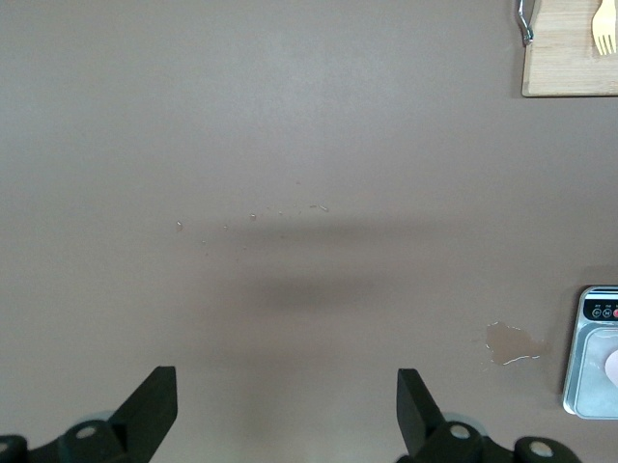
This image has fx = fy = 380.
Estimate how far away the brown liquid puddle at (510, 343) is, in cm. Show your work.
Actual size ≈ 8.8 cm
Endpoints: (487, 343), (546, 343)
Size in the image = 546 − 487 = 59 px
Depth = focal length × actual size / size in the image = 380 × 8.8 / 59 = 56.7 cm
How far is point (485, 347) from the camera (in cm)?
55.6
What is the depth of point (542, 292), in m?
0.534
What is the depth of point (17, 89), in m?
0.475
